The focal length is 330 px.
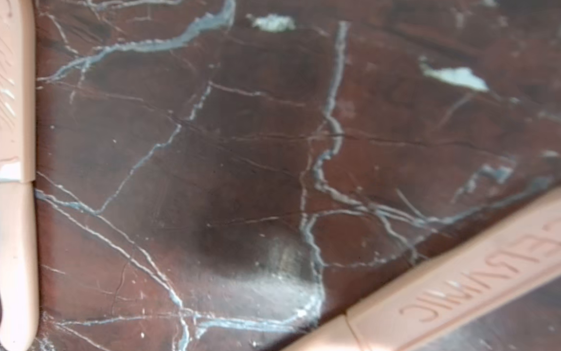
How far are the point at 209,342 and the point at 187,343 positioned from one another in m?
0.011

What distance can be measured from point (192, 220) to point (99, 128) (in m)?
0.047

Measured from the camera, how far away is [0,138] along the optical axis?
0.113 meters

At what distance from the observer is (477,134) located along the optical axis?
9.6 cm

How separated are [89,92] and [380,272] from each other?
11.4cm

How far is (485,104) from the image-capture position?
95 mm

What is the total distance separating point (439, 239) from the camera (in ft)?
0.343

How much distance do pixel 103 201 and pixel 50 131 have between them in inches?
1.27

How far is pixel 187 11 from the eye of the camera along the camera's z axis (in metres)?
0.099

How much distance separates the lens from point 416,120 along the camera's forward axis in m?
0.098

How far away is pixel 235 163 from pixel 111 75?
5.1 cm

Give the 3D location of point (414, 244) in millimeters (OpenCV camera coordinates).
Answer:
(39, 20, 106)

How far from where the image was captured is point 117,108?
0.110 metres

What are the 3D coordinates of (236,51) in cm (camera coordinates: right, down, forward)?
(-1.4, -3.4, 10.0)

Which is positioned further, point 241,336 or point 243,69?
point 241,336

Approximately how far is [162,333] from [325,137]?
4.01 inches

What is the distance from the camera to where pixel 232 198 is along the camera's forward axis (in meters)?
0.111

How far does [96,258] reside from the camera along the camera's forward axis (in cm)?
12.7

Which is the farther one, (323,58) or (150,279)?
(150,279)

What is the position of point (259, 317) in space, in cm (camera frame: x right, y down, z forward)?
(-0.9, 5.0, 12.1)
